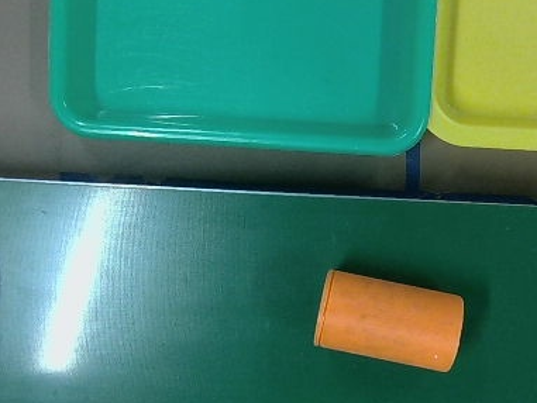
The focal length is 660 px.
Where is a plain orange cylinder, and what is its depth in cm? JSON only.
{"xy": [369, 317], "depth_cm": 37.4}
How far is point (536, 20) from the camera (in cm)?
45.0
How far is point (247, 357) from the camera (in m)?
0.41
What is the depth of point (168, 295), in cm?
40.8
